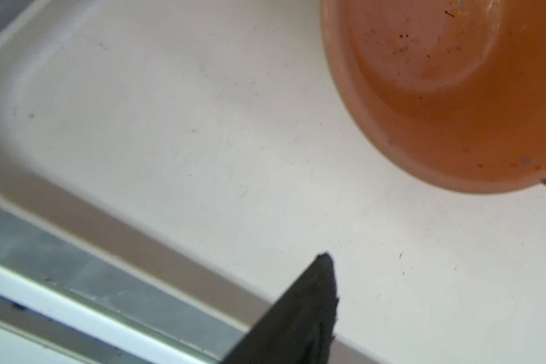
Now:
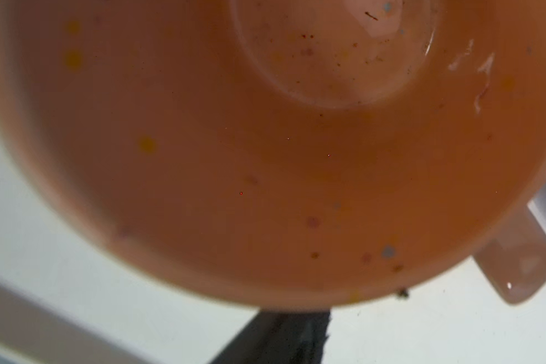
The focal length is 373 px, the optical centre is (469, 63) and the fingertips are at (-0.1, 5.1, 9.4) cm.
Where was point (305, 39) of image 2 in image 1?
[402, 38]
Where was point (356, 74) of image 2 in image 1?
[442, 62]
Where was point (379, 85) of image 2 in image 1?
[459, 68]
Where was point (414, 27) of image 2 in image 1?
[482, 19]
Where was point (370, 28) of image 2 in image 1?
[449, 24]
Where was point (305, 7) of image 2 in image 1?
[400, 13]
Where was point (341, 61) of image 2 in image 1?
[430, 53]
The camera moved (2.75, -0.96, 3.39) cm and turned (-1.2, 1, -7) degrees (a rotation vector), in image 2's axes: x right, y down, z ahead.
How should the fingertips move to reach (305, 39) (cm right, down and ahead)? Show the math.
Match in image 1: (402, 38)
Lens distortion: small
Without the rotation = (402, 38) rotated by (1.2, -1, 7) degrees = (399, 22)
Disparity in x = 399 − 305 = 94 px
Pixels from centre = 399 − 469 = -70 px
Depth = (focal length × move right − pixels from centre × move ahead) ÷ disparity = (373 × 2.75 − (-70) × 3.39) ÷ 94 = (1025.75 − (-237.3)) ÷ 94 = 1263.05 ÷ 94 = 13.4 cm
Right of the camera = (x − centre x) × depth ÷ focal length = (305 − 469) × 13.4 ÷ 373 = -5.9 cm
Down from the camera = (y − centre y) × depth ÷ focal length = (39 − 63) × 13.4 ÷ 373 = -0.9 cm
Offset = (right, down, depth) − fingertips = (-5.9, -0.9, 13.4) − (-0.1, 5.1, 9.4) = (-5.8, -6.0, 4.0) cm
Between the fingers? no
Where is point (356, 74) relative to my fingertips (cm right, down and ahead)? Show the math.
Match in image 1: (442, 62)
Lens distortion: small
Without the rotation = (442, 62) rotated by (1.2, -1, 7) degrees = (436, 51)
Disparity in x = 436 − 356 = 80 px
Pixels from centre = 436 − 469 = -33 px
Depth = (focal length × move right − pixels from centre × move ahead) ÷ disparity = (373 × 2.75 − (-33) × 3.39) ÷ 80 = (1025.75 − (-111.87)) ÷ 80 = 1137.62 ÷ 80 = 14.2 cm
Right of the camera = (x − centre x) × depth ÷ focal length = (356 − 469) × 14.2 ÷ 373 = -4.3 cm
Down from the camera = (y − centre y) × depth ÷ focal length = (74 − 63) × 14.2 ÷ 373 = 0.4 cm
Offset = (right, down, depth) − fingertips = (-4.3, 0.4, 14.2) − (-0.1, 5.1, 9.4) = (-4.2, -4.7, 4.8) cm
Between the fingers? no
